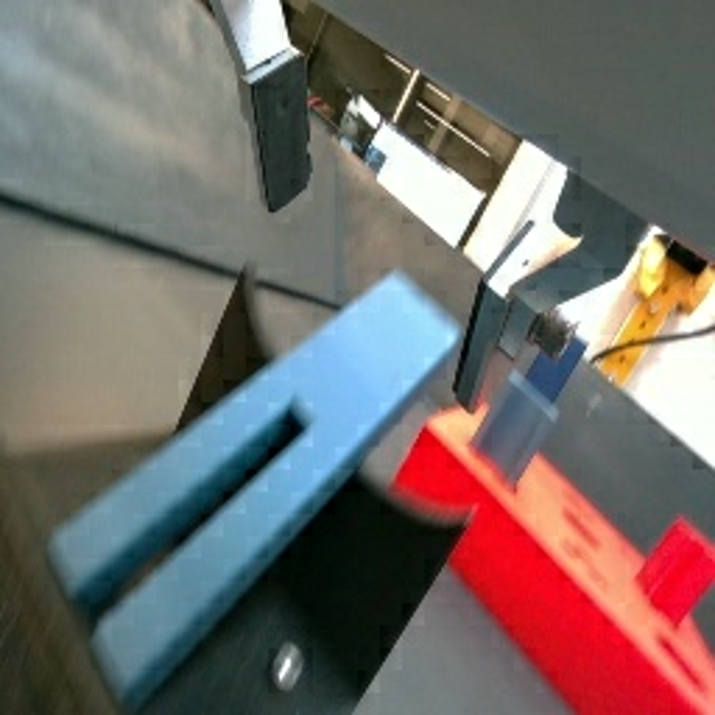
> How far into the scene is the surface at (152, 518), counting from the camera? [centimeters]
12.3 cm
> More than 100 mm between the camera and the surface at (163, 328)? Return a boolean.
True
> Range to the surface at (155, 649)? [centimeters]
10.6 cm
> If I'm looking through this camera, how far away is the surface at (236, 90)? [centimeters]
47.2 cm
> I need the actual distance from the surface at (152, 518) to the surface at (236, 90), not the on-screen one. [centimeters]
43.6 cm
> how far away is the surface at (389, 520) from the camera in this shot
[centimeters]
15.5 cm
